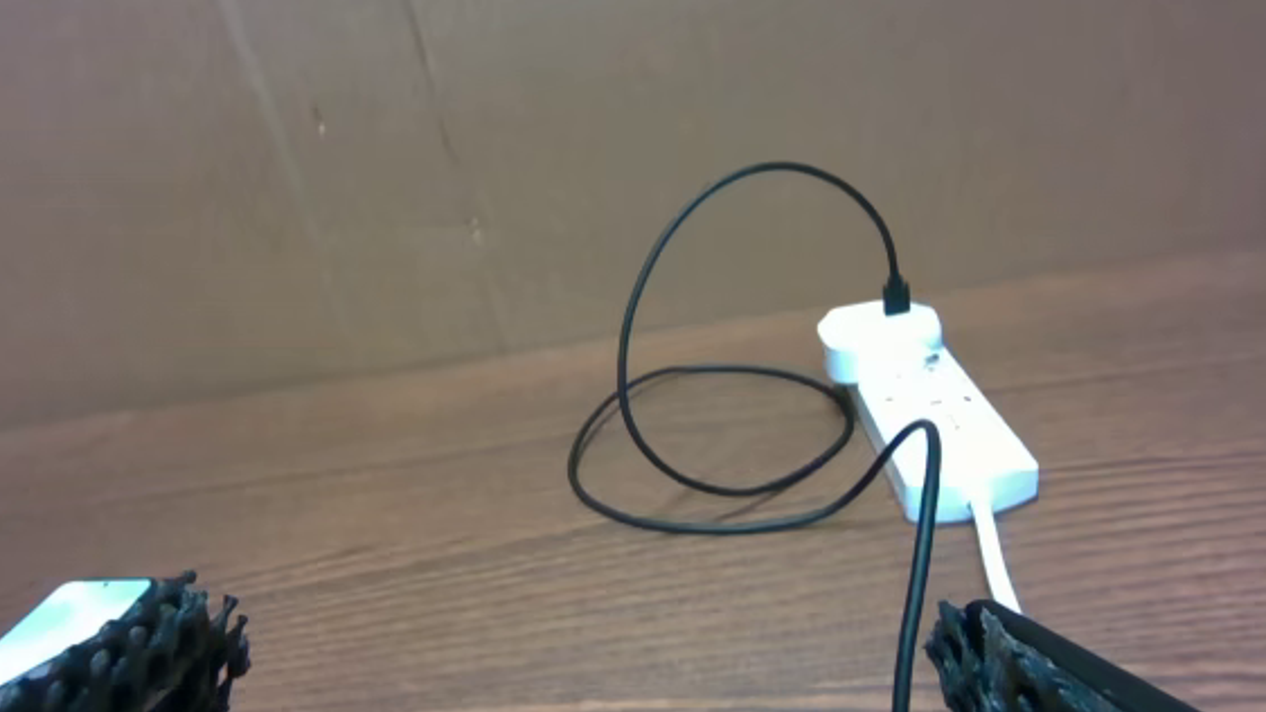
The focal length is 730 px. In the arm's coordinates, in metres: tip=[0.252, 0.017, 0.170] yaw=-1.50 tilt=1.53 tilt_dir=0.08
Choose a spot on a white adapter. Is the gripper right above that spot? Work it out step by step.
White adapter: pixel (899, 370)
Spot straight below the gripper: below the image
Gap right in the image ≈ 0.149 m
Gap up in the image ≈ 0.318 m
Image right, in the arm's axes = (cos(yaw), sin(yaw)) = (cos(-1.50), sin(-1.50)) = (0.071, -0.997)
Image up, in the arm's axes = (-sin(yaw), cos(yaw)) = (0.997, 0.071)
Move = gap right × image right + gap up × image up = 0.149 × (0.071, -0.997) + 0.318 × (0.997, 0.071) = (0.328, -0.126) m
Target = tip + move = (0.252, 0.017) + (0.328, -0.126) = (0.580, -0.109) m
Length of the move = √(0.328² + (-0.126)²) = 0.351 m
Lined up (within 0.02 m)? 0.351 ≥ 0.02, so no
